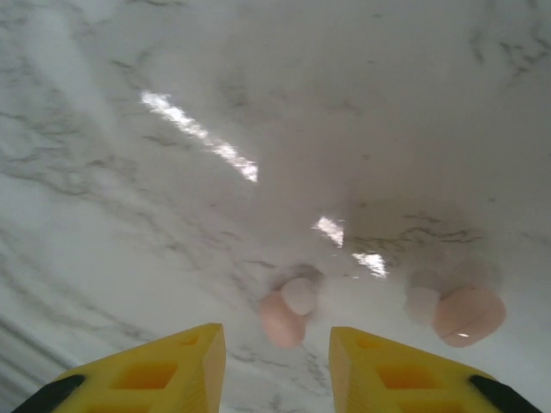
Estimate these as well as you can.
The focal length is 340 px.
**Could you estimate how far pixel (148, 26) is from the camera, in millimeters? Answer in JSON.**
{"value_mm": 97}

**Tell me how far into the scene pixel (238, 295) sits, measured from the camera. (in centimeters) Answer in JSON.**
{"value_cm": 13.1}

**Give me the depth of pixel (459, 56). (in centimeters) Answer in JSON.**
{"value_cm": 8.2}

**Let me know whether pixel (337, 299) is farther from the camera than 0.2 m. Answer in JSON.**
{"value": false}

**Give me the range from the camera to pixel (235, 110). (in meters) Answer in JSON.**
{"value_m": 0.101}

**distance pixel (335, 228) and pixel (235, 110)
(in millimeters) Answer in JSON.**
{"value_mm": 48}

